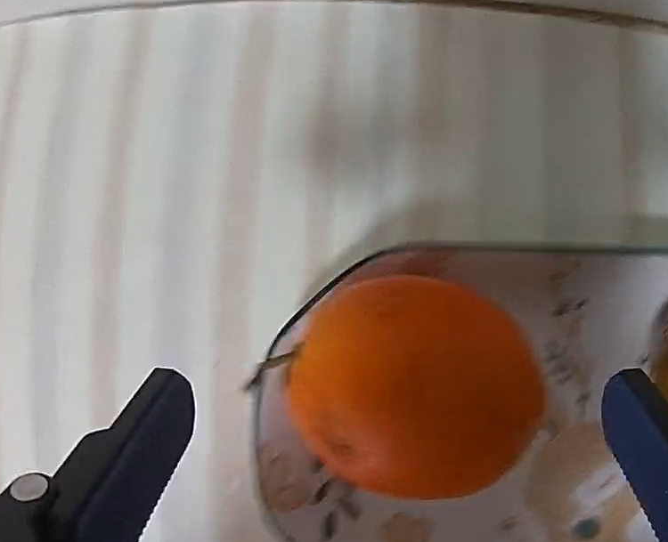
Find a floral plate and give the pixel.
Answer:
(570,540)

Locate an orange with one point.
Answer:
(416,386)

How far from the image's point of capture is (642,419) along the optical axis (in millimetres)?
88

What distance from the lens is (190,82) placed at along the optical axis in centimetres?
24.0

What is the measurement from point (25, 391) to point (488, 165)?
0.836 ft

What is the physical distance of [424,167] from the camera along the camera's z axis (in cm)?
22.8

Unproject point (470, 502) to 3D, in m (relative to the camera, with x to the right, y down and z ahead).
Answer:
(0.056, 0.101, 0.217)

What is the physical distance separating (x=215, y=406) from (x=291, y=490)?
5.3 cm

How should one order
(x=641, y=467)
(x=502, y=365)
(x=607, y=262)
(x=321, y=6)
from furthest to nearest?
(x=321, y=6)
(x=607, y=262)
(x=502, y=365)
(x=641, y=467)

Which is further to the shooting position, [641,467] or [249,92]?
[249,92]

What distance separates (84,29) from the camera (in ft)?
0.811

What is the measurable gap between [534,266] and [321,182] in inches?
3.78

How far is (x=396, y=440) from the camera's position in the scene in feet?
0.491

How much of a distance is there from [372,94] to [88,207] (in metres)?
0.145

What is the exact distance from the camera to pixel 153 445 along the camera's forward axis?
3.79 inches

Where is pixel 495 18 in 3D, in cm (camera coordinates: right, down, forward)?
(7.3, -11.6, 22.4)

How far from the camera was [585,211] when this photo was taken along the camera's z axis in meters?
0.220

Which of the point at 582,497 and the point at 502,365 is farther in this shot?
the point at 582,497

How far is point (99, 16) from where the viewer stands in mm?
246
